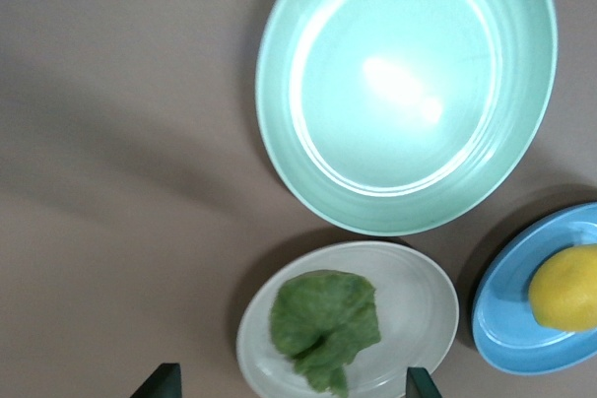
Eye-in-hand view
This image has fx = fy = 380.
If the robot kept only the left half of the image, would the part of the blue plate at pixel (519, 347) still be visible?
no
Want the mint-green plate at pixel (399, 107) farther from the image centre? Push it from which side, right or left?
left
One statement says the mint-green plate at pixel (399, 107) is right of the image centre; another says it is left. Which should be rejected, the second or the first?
the second
